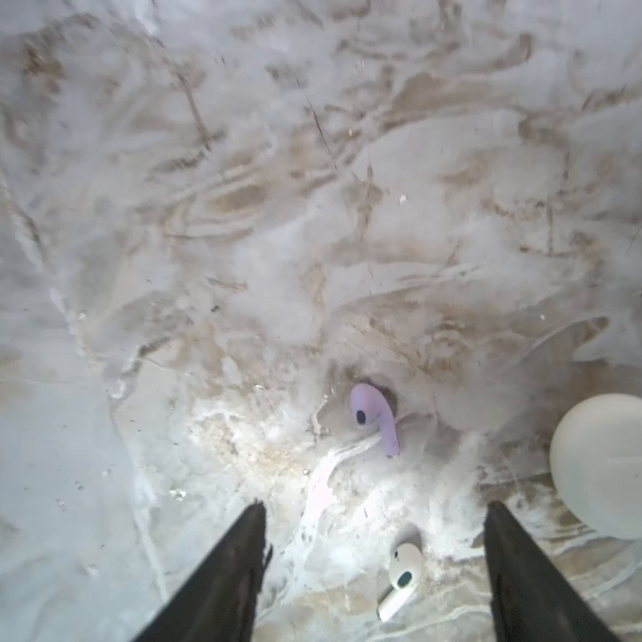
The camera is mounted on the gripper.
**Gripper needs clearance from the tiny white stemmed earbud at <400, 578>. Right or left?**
left

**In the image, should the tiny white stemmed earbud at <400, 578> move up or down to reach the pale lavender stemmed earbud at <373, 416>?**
up

